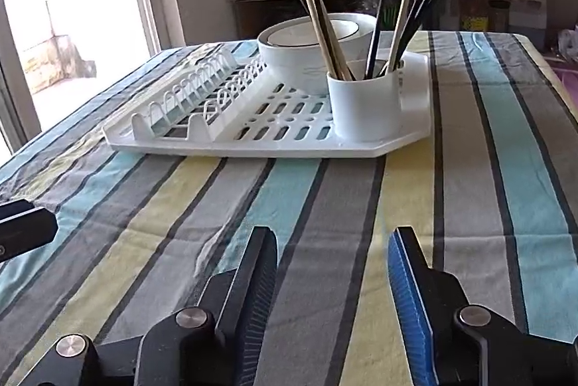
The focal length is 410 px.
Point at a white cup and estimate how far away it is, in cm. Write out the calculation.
Position in the image: (366, 109)
Edge pixels: (331, 109), (400, 105)
Size in pixels = √((400 - 331)² + (109 - 105)²) = 69 px
True size ≈ 6.4 cm
Depth = focal length · true size / size in pixels = 410 · 6.4 / 69 = 38.0 cm
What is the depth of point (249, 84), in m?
0.536
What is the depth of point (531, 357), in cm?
6.7
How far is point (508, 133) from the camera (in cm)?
38.7
